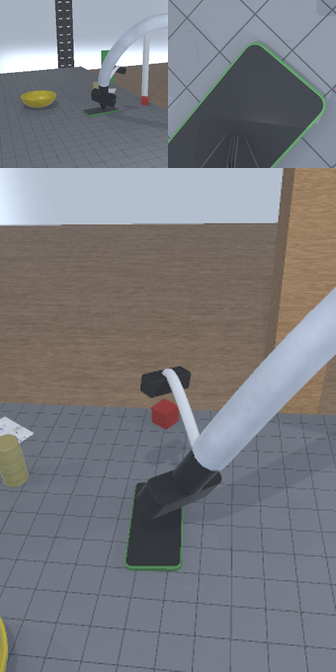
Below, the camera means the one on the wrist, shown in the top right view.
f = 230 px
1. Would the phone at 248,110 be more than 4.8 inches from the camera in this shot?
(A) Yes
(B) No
A
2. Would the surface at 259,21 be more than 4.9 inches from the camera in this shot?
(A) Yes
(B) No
A
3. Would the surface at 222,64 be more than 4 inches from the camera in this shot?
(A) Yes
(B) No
A
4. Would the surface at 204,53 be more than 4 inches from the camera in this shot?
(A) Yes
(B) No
A
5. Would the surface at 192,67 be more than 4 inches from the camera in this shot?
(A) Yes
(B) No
A
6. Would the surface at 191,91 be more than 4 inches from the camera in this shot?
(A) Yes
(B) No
A
